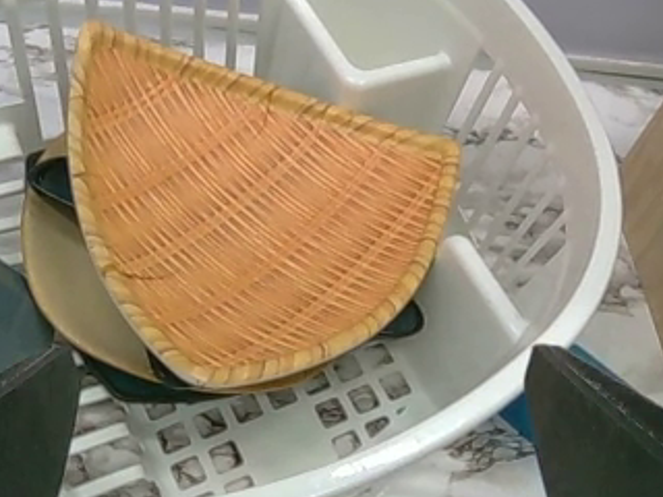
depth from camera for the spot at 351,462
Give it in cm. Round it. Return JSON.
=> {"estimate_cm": 29}
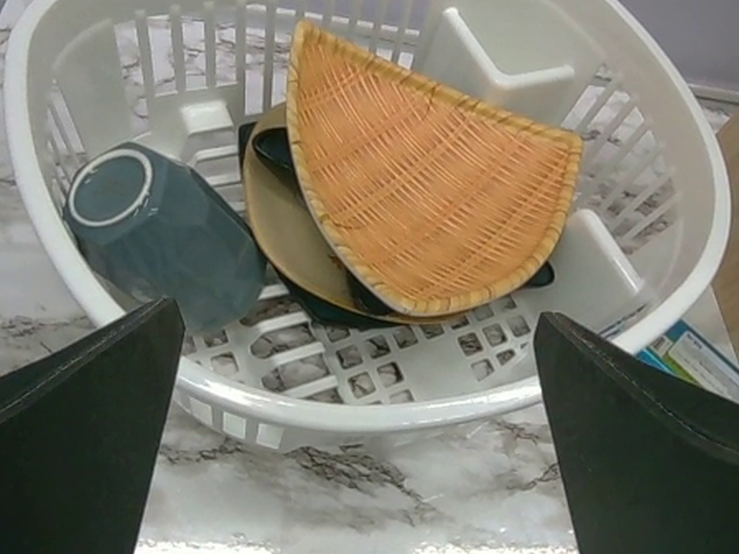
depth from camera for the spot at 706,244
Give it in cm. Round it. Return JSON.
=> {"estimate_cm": 35}
